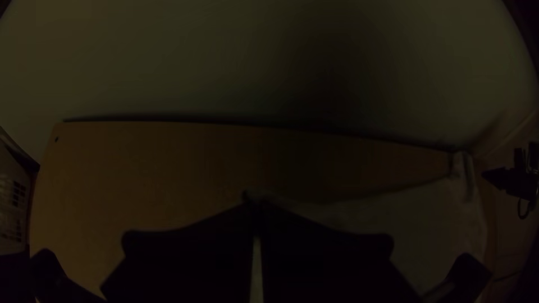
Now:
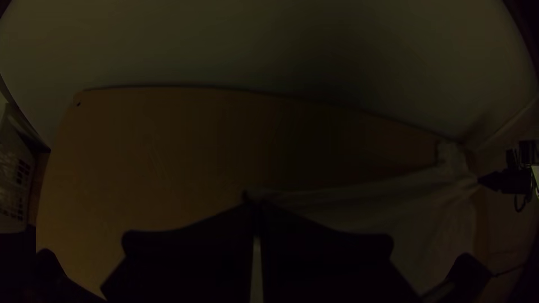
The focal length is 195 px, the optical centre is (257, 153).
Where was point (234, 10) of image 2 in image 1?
[223, 20]
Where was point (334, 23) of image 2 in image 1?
[359, 36]
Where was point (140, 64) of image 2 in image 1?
[115, 94]
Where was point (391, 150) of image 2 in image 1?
[411, 181]
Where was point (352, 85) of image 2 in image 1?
[371, 108]
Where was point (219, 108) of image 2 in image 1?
[212, 149]
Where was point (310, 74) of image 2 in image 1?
[323, 99]
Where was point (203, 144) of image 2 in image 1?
[193, 200]
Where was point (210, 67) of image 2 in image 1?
[198, 95]
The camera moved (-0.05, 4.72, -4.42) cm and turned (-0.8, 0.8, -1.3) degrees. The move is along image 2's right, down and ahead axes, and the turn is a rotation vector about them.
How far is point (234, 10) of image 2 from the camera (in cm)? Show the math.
Match in image 1: (223, 20)
Lens distortion: too large to triangulate
Estimated depth ≈ 15.5 cm
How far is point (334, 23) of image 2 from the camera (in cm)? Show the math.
Match in image 1: (359, 36)
Lens distortion: too large to triangulate
Estimated depth ≈ 16.6 cm
